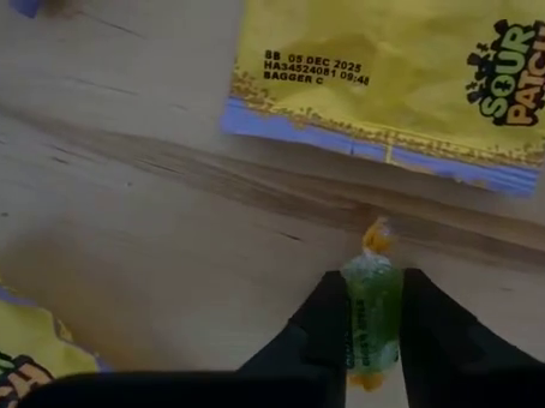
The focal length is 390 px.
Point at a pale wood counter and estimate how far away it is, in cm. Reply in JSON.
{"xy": [157, 228], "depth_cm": 10.2}
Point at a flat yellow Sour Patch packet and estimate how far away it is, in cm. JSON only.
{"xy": [403, 72], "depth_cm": 8.9}
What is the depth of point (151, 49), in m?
0.09
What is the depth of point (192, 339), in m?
0.11
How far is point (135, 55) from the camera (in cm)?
9.3
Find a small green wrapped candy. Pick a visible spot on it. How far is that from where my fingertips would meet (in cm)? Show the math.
Where the fingertips would meet: pixel (366, 284), depth ≈ 10.9 cm
Small green wrapped candy: pixel (370, 315), depth ≈ 9.4 cm
Forward = object depth - fingertip depth = 9.4 - 10.9 = -1.5 cm
Right of the fingertips ≈ 0.0 cm
Down from the fingertips ≈ 0.5 cm
Straight-line distance = √(forward² + right² + down²) = √((-1.5)² + 0.0² + 0.5²) = 1.6 cm
